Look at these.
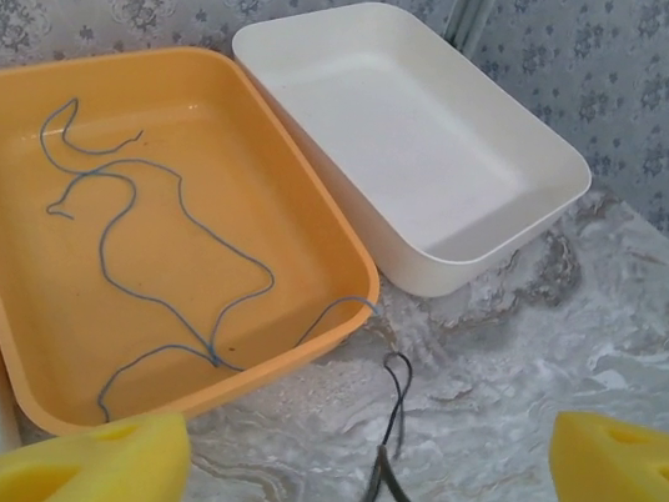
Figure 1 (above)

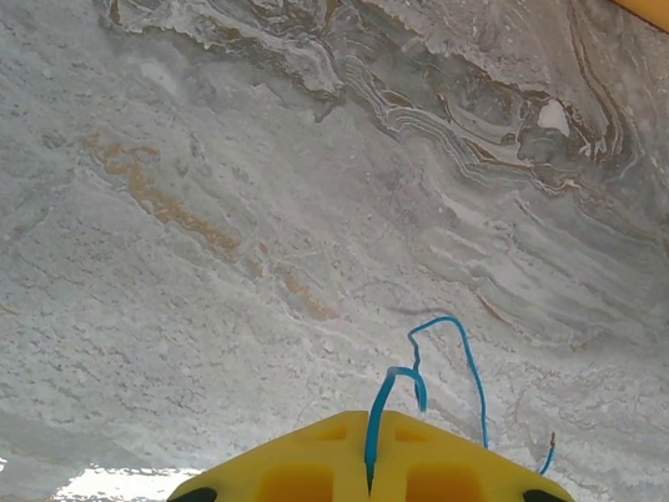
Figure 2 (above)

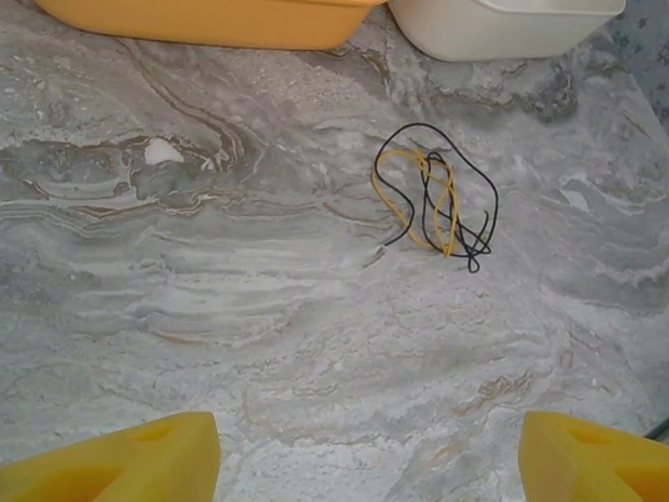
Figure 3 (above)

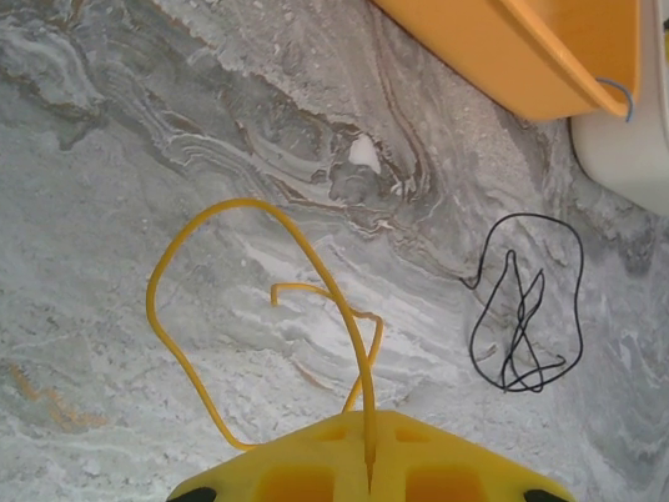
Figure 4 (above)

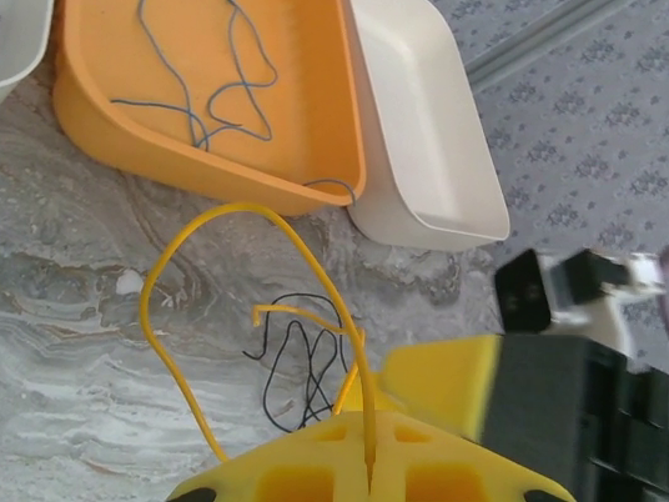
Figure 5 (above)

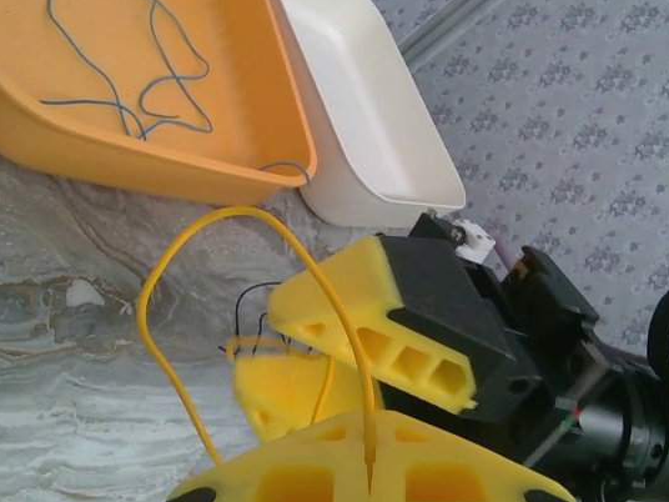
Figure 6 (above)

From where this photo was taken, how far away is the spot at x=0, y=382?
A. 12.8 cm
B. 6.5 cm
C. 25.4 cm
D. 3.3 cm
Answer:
C. 25.4 cm
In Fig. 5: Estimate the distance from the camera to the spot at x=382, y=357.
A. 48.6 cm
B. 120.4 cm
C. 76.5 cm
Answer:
A. 48.6 cm
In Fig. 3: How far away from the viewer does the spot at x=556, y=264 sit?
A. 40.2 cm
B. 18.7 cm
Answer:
A. 40.2 cm
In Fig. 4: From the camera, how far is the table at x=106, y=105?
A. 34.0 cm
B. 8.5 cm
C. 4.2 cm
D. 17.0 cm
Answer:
D. 17.0 cm
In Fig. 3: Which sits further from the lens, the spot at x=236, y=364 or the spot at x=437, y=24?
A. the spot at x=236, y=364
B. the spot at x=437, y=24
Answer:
B. the spot at x=437, y=24
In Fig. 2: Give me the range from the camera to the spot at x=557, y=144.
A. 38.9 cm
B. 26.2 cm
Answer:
B. 26.2 cm
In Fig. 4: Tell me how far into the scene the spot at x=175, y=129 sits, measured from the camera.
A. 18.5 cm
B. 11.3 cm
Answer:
A. 18.5 cm
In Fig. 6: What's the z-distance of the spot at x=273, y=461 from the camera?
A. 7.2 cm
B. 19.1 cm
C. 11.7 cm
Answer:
A. 7.2 cm
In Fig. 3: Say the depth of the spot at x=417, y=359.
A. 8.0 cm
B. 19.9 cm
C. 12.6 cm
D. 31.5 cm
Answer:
D. 31.5 cm
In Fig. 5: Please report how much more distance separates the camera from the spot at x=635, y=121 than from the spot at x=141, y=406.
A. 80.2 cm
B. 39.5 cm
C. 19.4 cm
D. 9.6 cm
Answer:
B. 39.5 cm
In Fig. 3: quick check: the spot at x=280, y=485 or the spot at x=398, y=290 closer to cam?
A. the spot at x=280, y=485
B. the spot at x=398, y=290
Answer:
A. the spot at x=280, y=485
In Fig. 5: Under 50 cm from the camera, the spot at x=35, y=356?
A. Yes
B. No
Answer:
A. Yes
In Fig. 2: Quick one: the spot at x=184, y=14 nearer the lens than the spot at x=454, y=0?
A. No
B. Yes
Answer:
B. Yes
